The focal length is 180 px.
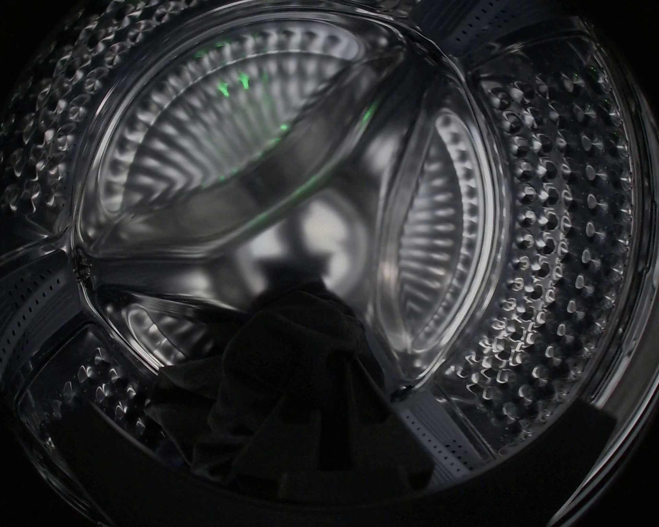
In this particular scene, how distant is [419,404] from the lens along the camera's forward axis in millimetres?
190
